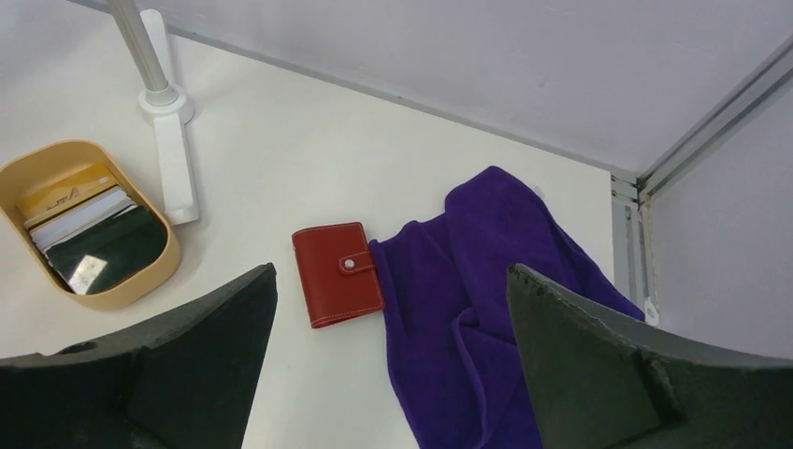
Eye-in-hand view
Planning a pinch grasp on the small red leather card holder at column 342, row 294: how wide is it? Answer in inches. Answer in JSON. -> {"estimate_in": 3}
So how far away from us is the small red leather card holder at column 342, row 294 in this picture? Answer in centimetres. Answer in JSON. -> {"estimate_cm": 40}
